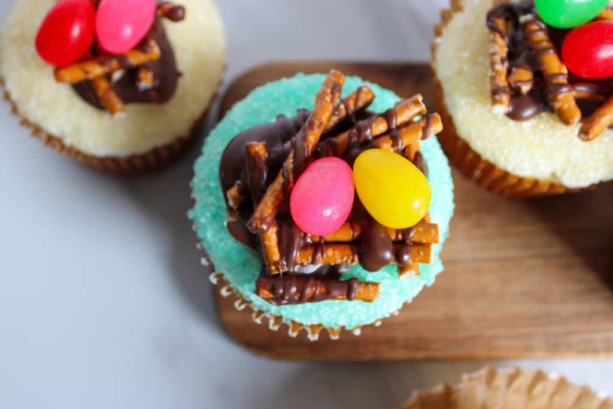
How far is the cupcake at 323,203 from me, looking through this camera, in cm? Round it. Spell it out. Nineteen centimetres
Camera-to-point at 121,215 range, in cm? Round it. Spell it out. Twenty-eight centimetres
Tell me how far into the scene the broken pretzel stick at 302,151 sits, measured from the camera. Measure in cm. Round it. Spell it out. Twenty centimetres
